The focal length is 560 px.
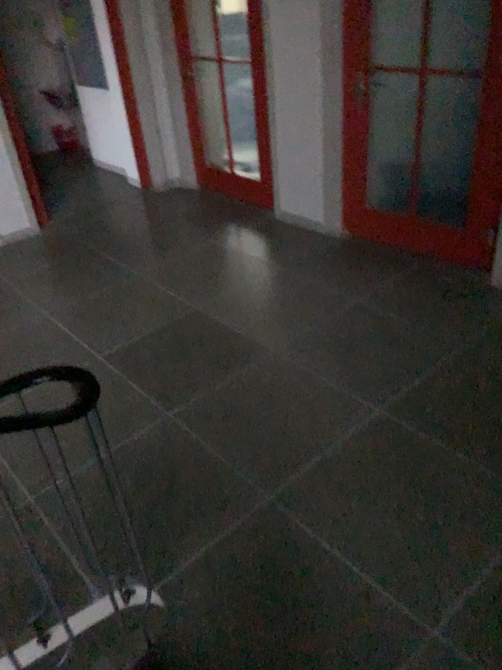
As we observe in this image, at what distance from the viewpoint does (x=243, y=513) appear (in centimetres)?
208

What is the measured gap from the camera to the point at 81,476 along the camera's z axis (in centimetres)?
212

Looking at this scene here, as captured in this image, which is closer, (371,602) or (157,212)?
(371,602)

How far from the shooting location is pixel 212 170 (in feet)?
16.3

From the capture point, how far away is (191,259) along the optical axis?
3.93 meters

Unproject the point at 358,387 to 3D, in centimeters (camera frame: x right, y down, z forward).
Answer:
(51, 28, 262)

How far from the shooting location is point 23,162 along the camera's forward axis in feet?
15.0

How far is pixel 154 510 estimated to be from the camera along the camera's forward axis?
7.04 ft

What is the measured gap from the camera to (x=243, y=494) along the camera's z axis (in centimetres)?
215

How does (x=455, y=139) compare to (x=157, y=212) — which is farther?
(x=157, y=212)

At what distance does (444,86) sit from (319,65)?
0.80 m

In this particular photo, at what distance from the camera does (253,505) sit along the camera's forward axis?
6.91 feet

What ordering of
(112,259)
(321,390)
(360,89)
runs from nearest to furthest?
(321,390), (360,89), (112,259)

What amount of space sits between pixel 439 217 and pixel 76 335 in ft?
7.61

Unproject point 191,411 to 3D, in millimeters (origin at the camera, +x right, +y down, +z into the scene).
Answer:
(-274, 386, 2598)

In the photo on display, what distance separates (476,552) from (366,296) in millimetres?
1693

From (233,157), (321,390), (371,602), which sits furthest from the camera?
(233,157)

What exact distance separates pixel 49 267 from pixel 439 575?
129 inches

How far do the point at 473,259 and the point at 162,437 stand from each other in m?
2.14

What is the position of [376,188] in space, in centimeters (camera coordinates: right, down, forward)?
(88, -97, 389)

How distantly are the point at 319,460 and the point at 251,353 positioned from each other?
0.82 meters

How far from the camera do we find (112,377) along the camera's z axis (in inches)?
112

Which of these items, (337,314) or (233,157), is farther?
(233,157)
